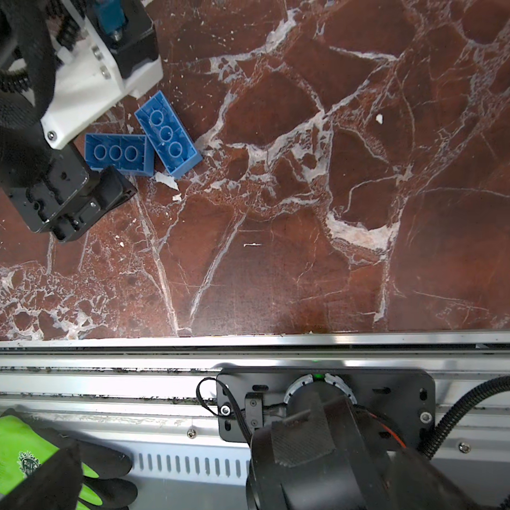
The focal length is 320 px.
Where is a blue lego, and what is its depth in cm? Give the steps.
Position in the image: (157, 117)
Opposite edges: (146, 102), (188, 170)
Size in pixels = √((188 - 146)² + (170 - 102)²) = 80 px
True size ≈ 7.0 cm
Depth = focal length × true size / size in pixels = 320 × 7.0 / 80 = 28.0 cm
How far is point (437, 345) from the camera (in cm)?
29.5
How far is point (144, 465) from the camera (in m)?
0.352
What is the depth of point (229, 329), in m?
0.320
